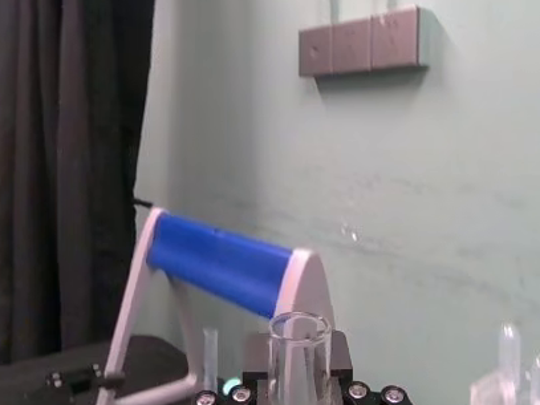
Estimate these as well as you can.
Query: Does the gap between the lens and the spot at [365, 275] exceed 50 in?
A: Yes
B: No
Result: B: No
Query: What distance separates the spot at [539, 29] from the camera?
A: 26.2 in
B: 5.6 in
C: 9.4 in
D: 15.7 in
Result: A: 26.2 in
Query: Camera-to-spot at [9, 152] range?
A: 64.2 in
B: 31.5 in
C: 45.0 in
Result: C: 45.0 in
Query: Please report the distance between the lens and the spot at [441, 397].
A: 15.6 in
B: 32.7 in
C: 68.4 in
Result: B: 32.7 in
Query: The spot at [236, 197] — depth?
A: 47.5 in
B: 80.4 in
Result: A: 47.5 in
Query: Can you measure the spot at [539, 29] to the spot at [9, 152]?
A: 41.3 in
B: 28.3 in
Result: A: 41.3 in
